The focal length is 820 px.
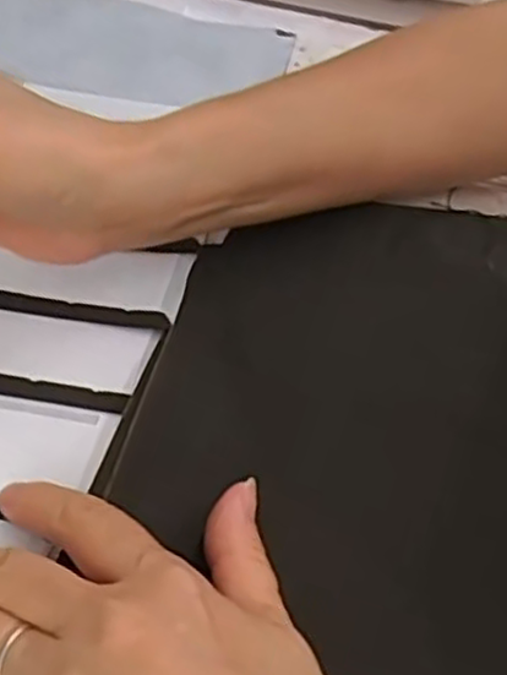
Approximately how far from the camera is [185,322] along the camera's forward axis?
32.4cm

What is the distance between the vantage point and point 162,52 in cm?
44.5

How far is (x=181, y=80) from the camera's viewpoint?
0.428m

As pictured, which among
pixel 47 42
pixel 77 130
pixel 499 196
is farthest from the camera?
pixel 47 42

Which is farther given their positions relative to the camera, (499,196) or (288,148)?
(499,196)

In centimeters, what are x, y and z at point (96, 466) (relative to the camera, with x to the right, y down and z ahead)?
(-5.7, 4.6, 29.5)

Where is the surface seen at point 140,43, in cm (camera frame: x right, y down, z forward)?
(-6.3, -16.4, 44.9)

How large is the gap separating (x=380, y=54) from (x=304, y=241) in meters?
0.081

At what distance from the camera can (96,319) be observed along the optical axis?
33.2 centimetres

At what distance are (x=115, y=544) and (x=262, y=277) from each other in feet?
0.428

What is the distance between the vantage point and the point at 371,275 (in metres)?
0.328

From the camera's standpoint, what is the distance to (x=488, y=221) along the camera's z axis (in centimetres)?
34.4

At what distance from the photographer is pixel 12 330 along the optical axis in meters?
0.331

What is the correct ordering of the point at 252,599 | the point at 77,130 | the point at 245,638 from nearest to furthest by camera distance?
the point at 245,638 → the point at 252,599 → the point at 77,130

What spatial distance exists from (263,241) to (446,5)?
0.258m

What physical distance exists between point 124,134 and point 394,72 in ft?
0.363

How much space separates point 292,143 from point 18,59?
0.654 ft

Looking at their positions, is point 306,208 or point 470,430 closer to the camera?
point 470,430

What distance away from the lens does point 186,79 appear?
429 mm

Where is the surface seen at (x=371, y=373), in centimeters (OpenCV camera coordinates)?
(4.4, 1.3, 30.8)

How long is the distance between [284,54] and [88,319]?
0.692ft

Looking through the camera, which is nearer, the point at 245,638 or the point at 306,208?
the point at 245,638

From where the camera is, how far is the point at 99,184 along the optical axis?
0.275m
